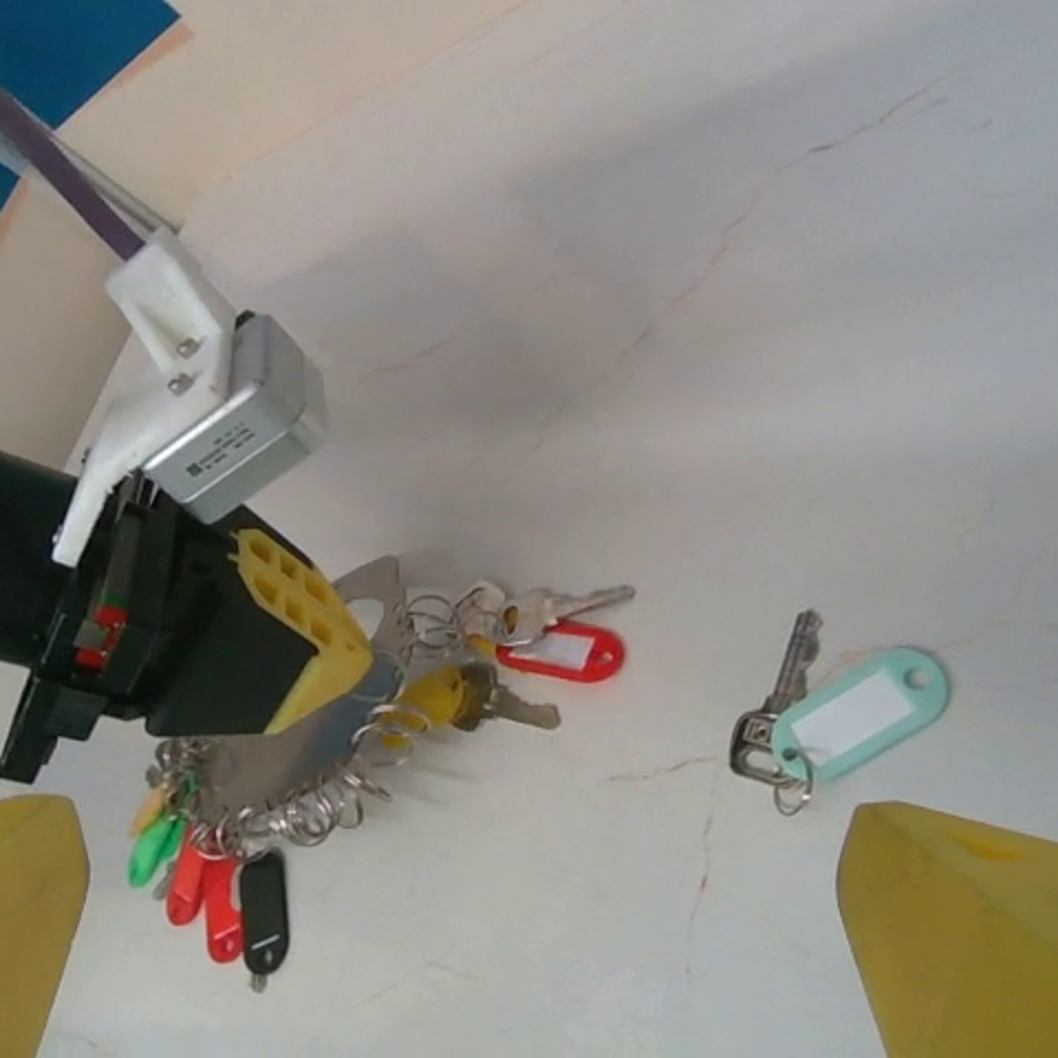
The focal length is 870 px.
Operator: Suppose the red tag at pixel (x=578, y=651) is to be moved into the teal-tagged key at pixel (x=891, y=695)'s column of the photo. Is the needed shift toward the right?
Robot: yes
Operator: Which way in the image should the red tag at pixel (x=578, y=651) be dragged so it ends up nearer the teal-tagged key at pixel (x=891, y=695), left or right?
Robot: right
